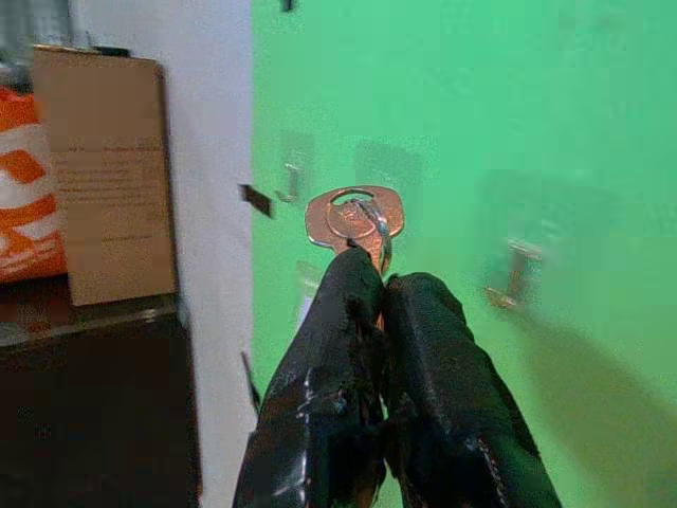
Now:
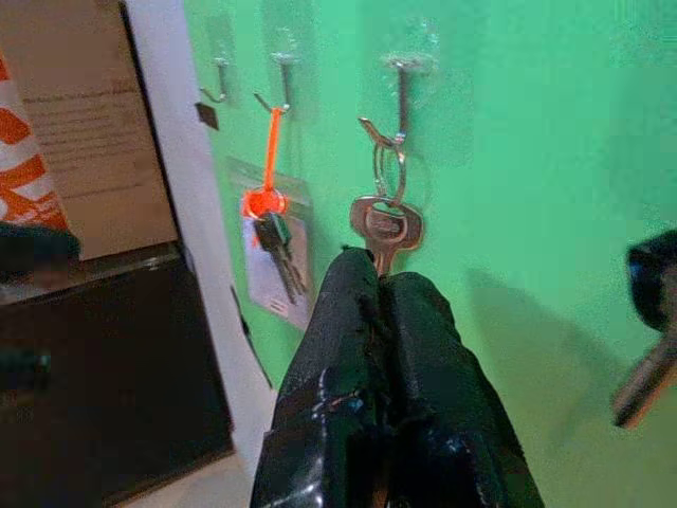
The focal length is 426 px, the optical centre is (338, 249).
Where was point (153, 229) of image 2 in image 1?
[153, 280]
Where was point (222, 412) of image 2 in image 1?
[194, 473]
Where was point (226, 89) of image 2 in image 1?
[297, 192]
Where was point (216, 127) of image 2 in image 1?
[269, 215]
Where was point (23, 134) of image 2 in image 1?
[36, 176]
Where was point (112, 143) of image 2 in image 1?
[128, 195]
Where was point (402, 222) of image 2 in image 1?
moved
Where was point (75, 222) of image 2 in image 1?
[77, 268]
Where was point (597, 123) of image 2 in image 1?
out of view
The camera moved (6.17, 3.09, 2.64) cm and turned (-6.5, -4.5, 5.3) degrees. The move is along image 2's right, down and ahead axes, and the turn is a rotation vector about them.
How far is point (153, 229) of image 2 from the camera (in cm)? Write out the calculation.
Match in image 1: (153, 280)
Lens distortion: small
Corrected for the turn = (153, 280) rotated by (6.5, 4.5, -5.3) degrees = (193, 246)
Shift in x = 193 - 153 = 40 px
Pixels from centre = 193 - 338 = -145 px
Depth = (focal length * move right - pixels from centre * move ahead) / shift = (426 * 6.17 - (-145) * 2.64) / 40 = (2628.42 - (-382.8)) / 40 = 3011.22 / 40 = 75.3 cm
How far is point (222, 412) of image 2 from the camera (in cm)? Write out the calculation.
Match in image 1: (194, 473)
Lens distortion: small
Corrected for the turn = (194, 473) rotated by (6.5, 4.5, -5.3) degrees = (254, 421)
Shift in x = 254 - 222 = 32 px
Pixels from centre = 254 - 338 = -84 px
Depth = (focal length * move right - pixels from centre * move ahead) / shift = (426 * 6.17 - (-84) * 2.64) / 32 = (2628.42 - (-221.76)) / 32 = 2850.18 / 32 = 89.1 cm
